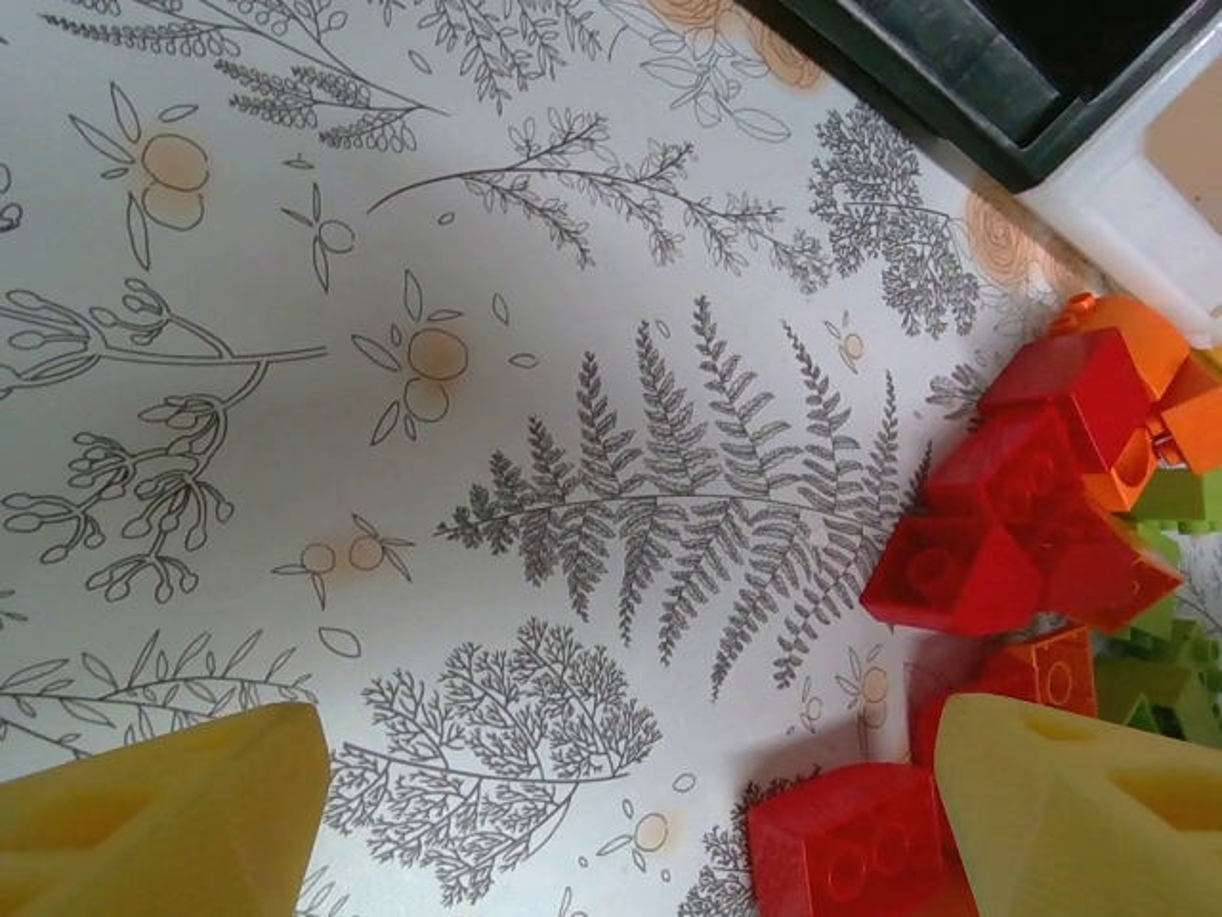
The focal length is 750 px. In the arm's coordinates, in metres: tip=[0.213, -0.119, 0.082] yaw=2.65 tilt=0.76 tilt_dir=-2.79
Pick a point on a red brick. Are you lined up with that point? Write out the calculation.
Red brick: pixel (850, 841)
Going straight down, the gripper lands at: (448, 653)
Error right in the picture ≈ 0.093 m
Error up in the picture ≈ -0.051 m
Picture right, in the arm's axes = (cos(yaw), sin(yaw)) = (cos(2.65), sin(2.65)) = (-0.882, 0.472)
Picture up, in the arm's axes = (-sin(yaw), cos(yaw)) = (-0.472, -0.882)
Move = error right × picture right + error up × picture up = 0.093 × (-0.882, 0.472) + (-0.051) × (-0.472, -0.882) = (-0.058, 0.089) m
Target = tip + move = (0.213, -0.119) + (-0.058, 0.089) = (0.155, -0.030) m
Distance to move = √((-0.058)² + 0.089²) = 0.106 m
Lined up (within 0.02 m)? 0.106 ≥ 0.02, so no
